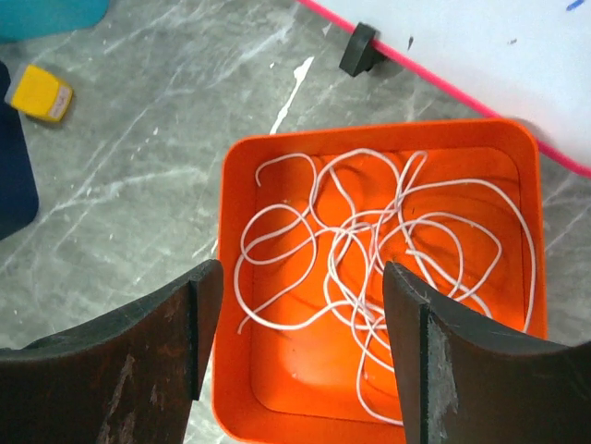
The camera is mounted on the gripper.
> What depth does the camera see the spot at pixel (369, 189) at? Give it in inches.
11.1 inches.
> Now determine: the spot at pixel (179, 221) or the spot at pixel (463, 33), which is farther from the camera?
The spot at pixel (179, 221).
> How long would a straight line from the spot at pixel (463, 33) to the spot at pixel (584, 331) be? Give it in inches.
7.4 inches.
